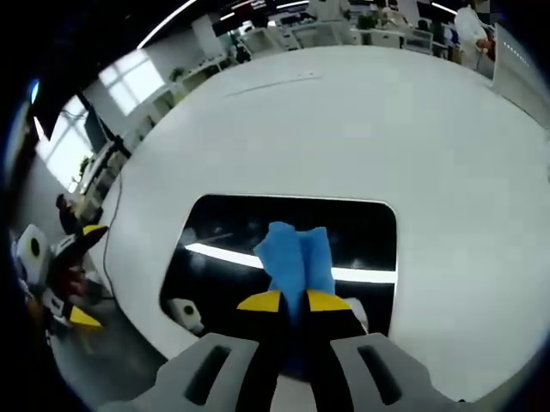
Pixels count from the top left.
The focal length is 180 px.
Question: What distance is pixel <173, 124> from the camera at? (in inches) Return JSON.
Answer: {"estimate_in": 19.7}

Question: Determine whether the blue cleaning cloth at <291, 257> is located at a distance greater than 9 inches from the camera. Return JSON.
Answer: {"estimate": false}

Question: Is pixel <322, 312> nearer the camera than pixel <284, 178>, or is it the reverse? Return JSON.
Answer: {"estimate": "pixel <322, 312>"}

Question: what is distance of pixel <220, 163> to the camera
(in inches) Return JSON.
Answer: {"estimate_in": 10.0}

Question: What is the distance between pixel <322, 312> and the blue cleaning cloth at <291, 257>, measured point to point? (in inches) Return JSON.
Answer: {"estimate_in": 1.6}

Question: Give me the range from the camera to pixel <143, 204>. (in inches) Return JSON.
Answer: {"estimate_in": 11.0}

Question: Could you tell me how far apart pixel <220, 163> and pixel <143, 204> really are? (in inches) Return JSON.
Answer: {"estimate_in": 7.6}

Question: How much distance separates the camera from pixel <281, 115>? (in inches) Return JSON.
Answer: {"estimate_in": 11.2}

